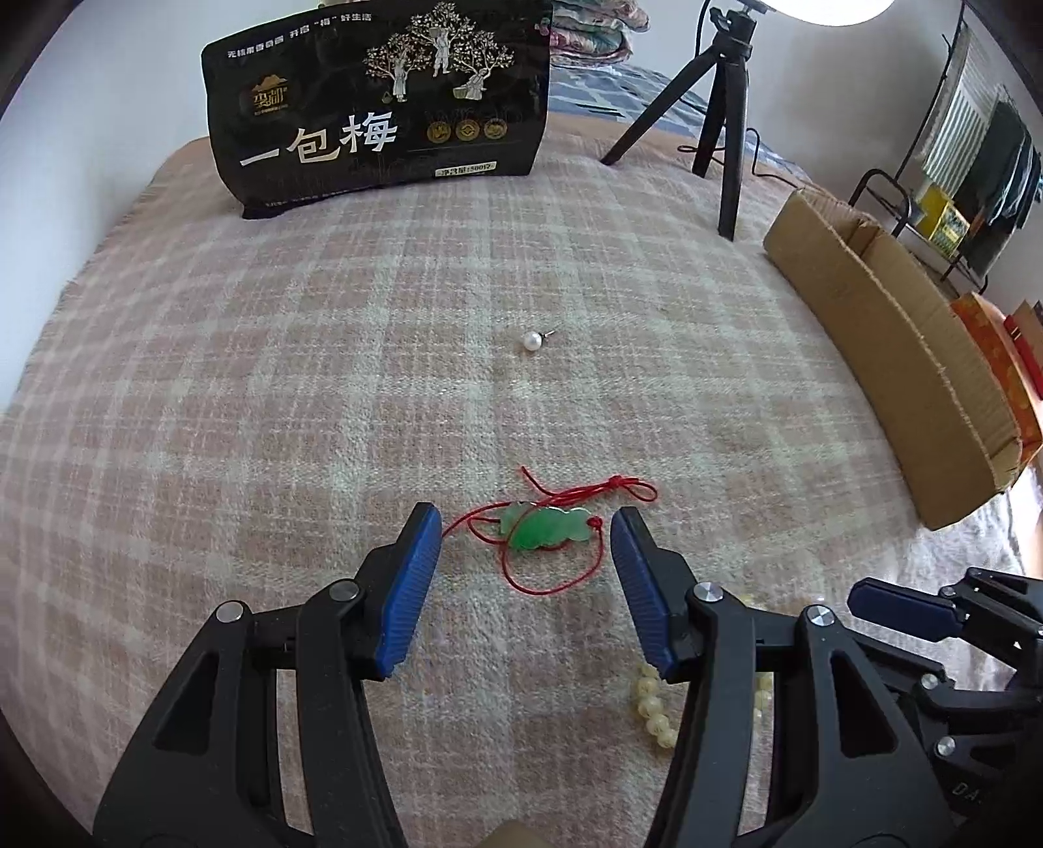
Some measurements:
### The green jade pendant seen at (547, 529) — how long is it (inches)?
around 1.2 in

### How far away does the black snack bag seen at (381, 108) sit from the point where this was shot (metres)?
around 0.196 m

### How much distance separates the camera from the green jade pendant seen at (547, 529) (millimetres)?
around 129 mm

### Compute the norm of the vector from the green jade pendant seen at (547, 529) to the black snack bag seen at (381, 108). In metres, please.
around 0.267 m

